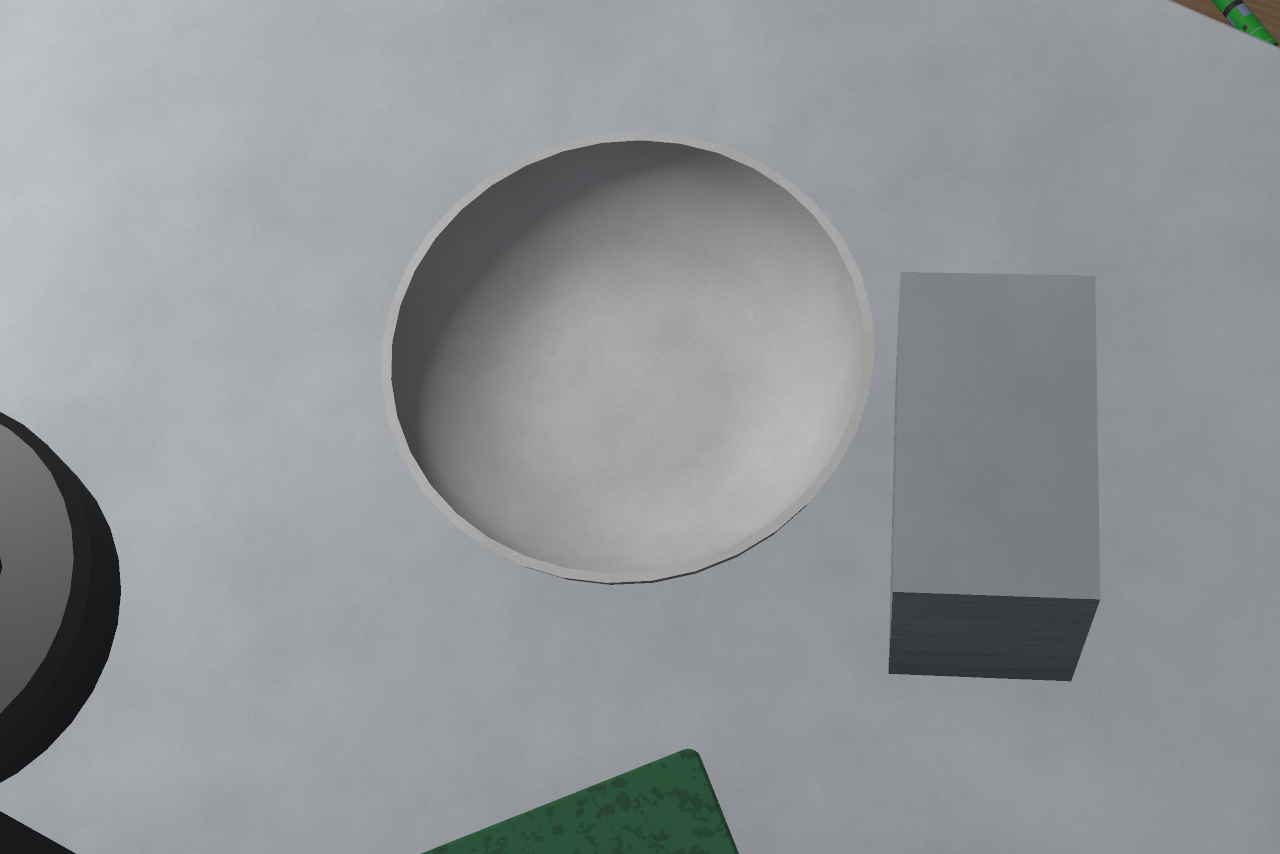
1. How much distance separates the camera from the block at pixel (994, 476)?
roughly 0.546 m
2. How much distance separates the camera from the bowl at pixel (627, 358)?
roughly 0.651 m
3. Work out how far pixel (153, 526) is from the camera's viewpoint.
roughly 0.649 m
